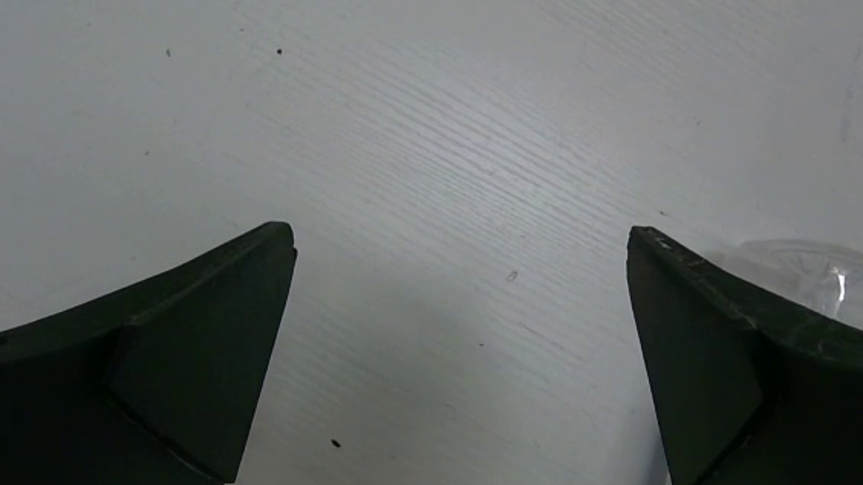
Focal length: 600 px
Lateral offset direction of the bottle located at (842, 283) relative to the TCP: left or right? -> Right.
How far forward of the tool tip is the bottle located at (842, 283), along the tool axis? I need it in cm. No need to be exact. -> 6 cm.
